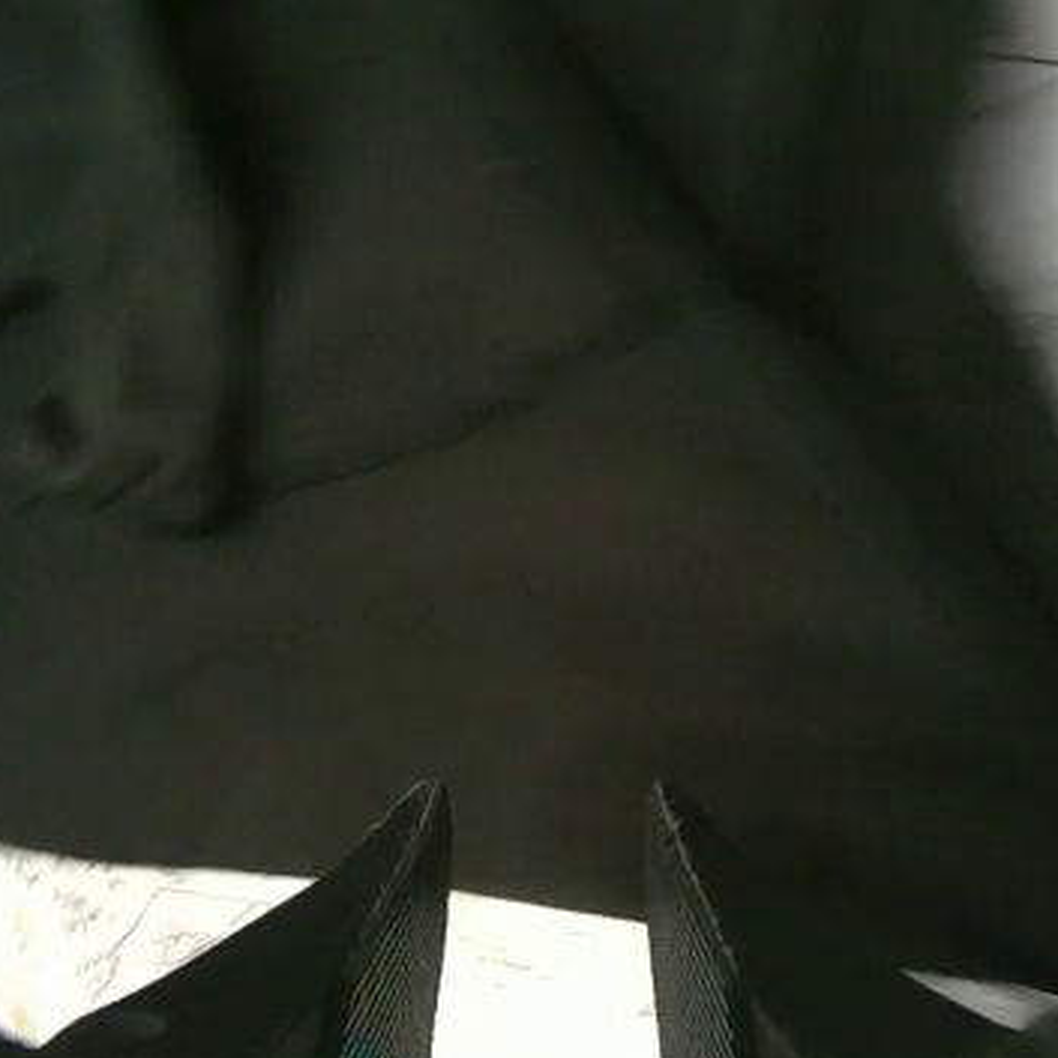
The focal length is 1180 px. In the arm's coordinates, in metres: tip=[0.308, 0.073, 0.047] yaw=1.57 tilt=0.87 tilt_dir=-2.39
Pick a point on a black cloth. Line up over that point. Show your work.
Black cloth: pixel (217, 388)
Where the gripper would land: (707, 730)
Gap right in the picture ≈ -0.096 m
Gap up in the picture ≈ 0.048 m
Picture right, in the arm's axes = (cos(yaw), sin(yaw)) = (cos(1.57), sin(1.57)) = (0.001, 1.000)
Picture up, in the arm's axes = (-sin(yaw), cos(yaw)) = (-1.000, 0.001)
Move = gap right * picture right + gap up * picture up = -0.096 * (0.001, 1.000) + 0.048 * (-1.000, 0.001) = (-0.048, -0.096) m
Goal = tip + move = (0.308, 0.073) + (-0.048, -0.096) = (0.260, -0.023) m
Length of the move = sqrt((-0.048)^2 + (-0.096)^2) = 0.107 m
Lined up before moving (within 0.02 m)? 0.107 >= 0.02, so no
